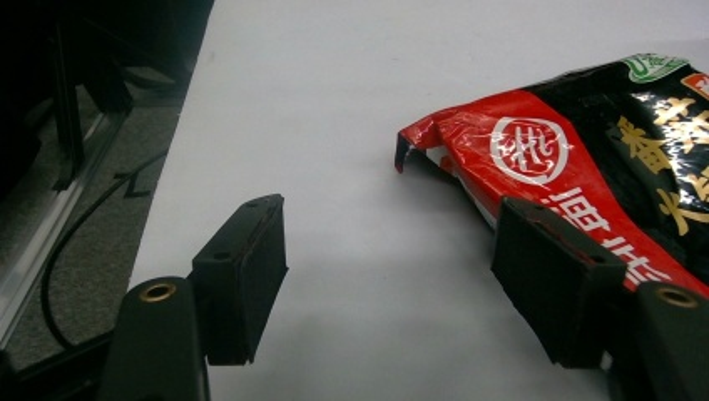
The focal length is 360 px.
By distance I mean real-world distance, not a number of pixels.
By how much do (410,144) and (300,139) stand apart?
0.058 metres

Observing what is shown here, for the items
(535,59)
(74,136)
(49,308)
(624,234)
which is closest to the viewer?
(624,234)

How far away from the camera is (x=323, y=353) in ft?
0.384

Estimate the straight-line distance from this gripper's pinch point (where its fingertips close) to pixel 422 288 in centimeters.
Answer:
3.3

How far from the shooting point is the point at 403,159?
0.163 m

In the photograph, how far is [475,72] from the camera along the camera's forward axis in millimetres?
213

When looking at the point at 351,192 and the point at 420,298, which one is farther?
the point at 351,192

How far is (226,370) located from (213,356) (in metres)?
0.050

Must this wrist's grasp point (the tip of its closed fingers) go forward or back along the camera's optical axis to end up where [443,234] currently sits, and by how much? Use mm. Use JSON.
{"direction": "forward", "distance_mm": 31}

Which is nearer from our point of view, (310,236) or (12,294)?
(310,236)

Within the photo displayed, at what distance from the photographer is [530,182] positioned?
123mm

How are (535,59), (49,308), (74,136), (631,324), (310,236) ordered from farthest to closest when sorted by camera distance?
(74,136) → (49,308) → (535,59) → (310,236) → (631,324)

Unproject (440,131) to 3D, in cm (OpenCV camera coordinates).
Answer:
(3.1, -2.5, 13.1)

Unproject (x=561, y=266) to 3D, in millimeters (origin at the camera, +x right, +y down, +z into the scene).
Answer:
(42, 13, 73)

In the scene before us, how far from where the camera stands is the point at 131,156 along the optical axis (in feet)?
3.397

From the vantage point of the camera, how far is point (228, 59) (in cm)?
22.2

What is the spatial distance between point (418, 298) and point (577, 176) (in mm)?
69

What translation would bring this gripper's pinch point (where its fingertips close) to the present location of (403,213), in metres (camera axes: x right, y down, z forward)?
(0.011, -0.002, 0.037)

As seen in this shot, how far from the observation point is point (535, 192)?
4.78 inches

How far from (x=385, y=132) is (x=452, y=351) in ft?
0.345

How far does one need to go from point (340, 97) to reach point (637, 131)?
13.4cm

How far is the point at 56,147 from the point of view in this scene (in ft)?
3.441

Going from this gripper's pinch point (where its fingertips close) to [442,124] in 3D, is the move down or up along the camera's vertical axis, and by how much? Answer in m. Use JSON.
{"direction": "up", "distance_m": 0.035}

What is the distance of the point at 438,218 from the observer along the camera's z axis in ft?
0.490

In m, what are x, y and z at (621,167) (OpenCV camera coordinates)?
(0.095, -0.012, 0.128)

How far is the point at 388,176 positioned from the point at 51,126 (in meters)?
1.322
